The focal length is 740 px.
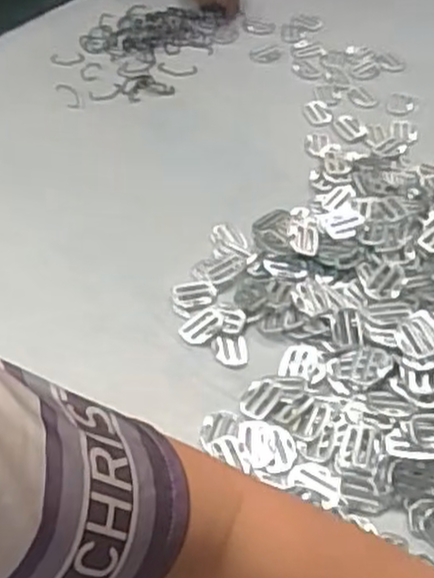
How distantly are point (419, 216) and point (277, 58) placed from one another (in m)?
0.282

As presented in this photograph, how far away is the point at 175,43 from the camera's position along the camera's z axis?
2.678ft

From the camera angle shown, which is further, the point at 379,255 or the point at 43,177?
the point at 43,177

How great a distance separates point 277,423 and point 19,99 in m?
0.440

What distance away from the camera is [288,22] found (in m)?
0.860

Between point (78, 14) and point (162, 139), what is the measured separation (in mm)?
231

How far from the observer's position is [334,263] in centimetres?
58.8

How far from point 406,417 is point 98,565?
295 millimetres

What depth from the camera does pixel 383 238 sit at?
1.951ft

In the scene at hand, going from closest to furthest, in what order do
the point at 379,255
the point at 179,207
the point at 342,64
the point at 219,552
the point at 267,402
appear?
the point at 219,552 < the point at 267,402 < the point at 379,255 < the point at 179,207 < the point at 342,64

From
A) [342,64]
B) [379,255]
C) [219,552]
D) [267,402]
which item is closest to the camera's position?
[219,552]

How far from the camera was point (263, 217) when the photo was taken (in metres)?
0.635

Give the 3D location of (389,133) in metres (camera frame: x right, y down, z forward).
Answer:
(0.159, -0.143, 0.720)

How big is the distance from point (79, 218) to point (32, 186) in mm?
65

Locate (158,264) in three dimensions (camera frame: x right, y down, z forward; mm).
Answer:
(-48, -19, 600)

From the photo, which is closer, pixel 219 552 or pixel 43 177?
pixel 219 552

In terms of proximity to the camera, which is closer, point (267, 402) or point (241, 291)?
point (267, 402)

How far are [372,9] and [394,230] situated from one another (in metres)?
0.389

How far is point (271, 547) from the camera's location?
0.294 metres

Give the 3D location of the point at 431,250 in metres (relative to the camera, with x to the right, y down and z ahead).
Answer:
(0.161, -0.028, 0.580)

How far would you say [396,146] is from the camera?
0.706 meters

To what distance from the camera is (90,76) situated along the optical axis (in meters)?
0.775

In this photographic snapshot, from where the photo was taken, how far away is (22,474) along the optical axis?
0.234m
